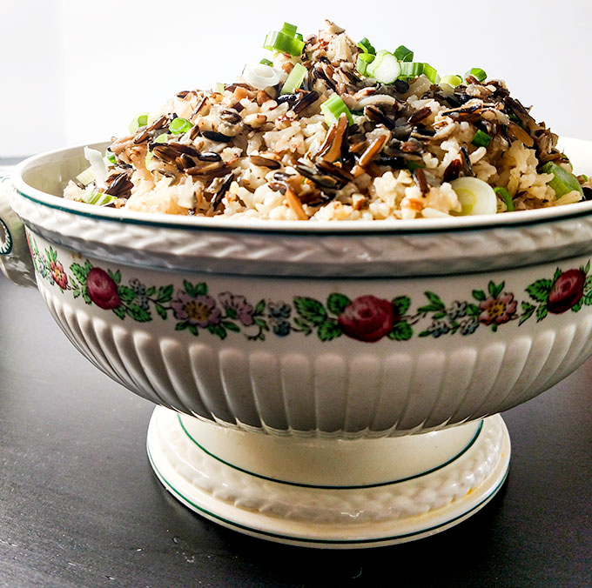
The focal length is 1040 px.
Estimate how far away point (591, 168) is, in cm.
43.5
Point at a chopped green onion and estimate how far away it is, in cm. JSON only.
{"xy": [474, 196], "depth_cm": 33.9}
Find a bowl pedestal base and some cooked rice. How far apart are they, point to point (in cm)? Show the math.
Bowl pedestal base: pixel (330, 479), depth: about 38.1 cm
Cooked rice: pixel (295, 144), depth: about 35.1 cm
Offset in the image plane: about 11.9 cm
Depth offset = 38.1 - 35.1 = 3.0 cm
Straight-line distance = sqrt(offset in the image plane^2 + depth offset^2) = sqrt(11.9^2 + 3.0^2) = 12.3 cm
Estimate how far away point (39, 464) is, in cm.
41.4
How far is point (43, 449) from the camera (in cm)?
42.6
